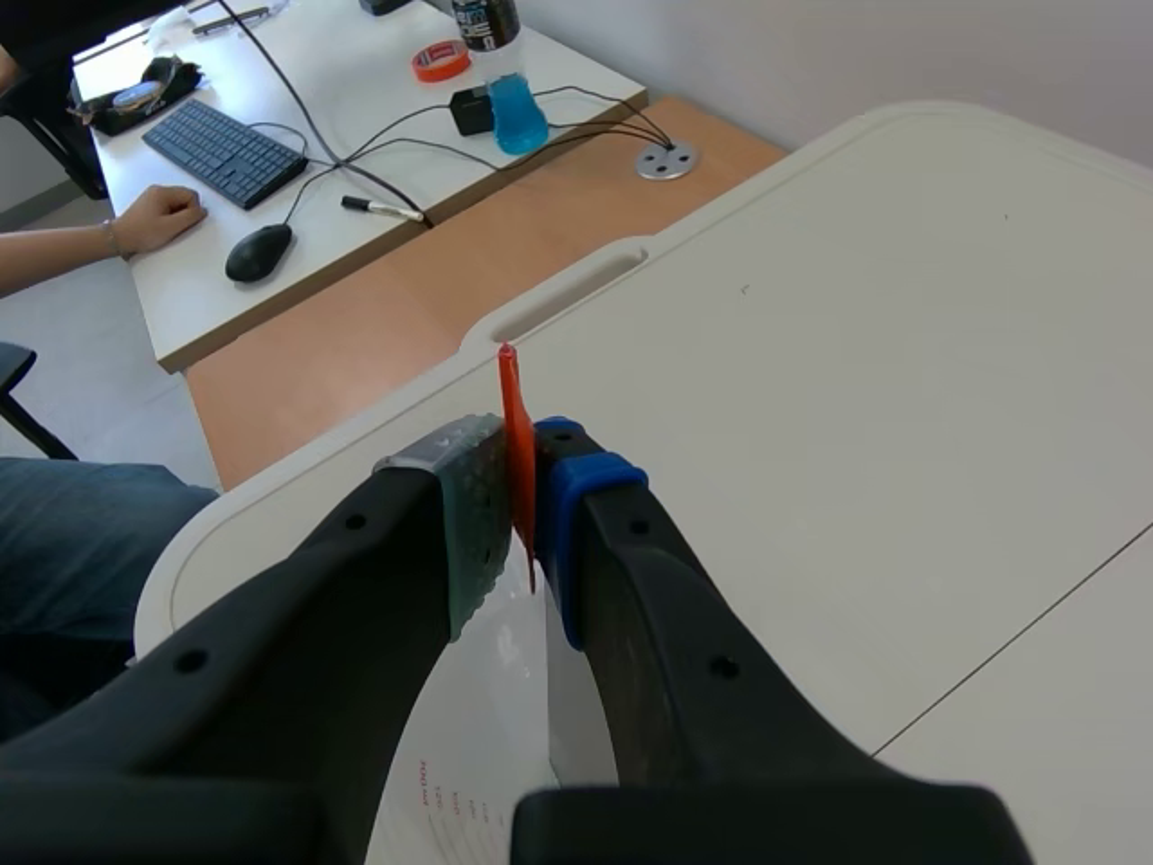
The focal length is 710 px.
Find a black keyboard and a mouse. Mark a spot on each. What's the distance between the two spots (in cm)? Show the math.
Black keyboard: at (226, 154), depth ≈ 104.5 cm
Mouse: at (258, 253), depth ≈ 84.8 cm
Difference in the image plane ≈ 24.5 cm
Depth difference = 104.5 − 84.8 = 19.7 cm
Straight-line distance = √(difference in the image plane² + depth difference²) = √(24.5² + 19.7²) = 31.4 cm
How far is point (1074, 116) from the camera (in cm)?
51.3
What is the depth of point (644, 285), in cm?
39.2
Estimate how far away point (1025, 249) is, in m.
0.350
